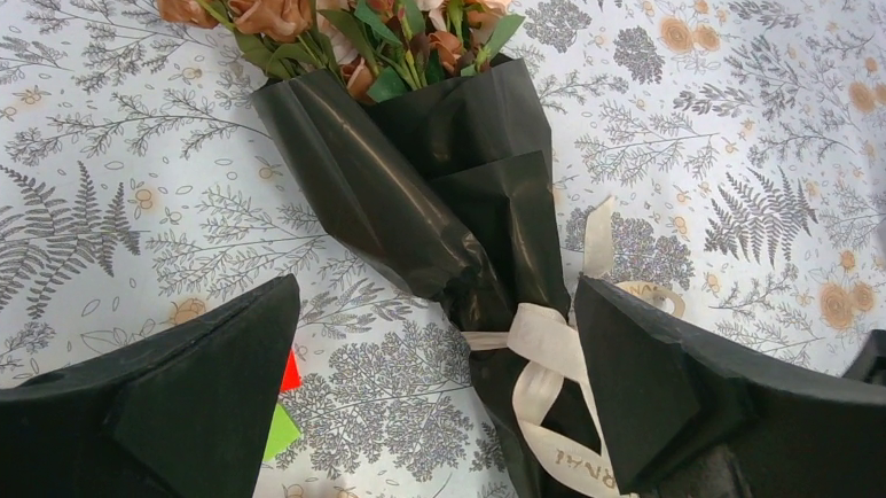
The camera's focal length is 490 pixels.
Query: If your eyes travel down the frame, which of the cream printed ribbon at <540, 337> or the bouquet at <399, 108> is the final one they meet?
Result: the cream printed ribbon
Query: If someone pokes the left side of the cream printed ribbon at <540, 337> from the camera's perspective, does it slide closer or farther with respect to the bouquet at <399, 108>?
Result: farther
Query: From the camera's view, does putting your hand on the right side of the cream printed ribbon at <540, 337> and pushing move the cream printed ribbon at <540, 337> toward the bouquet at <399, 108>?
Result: yes
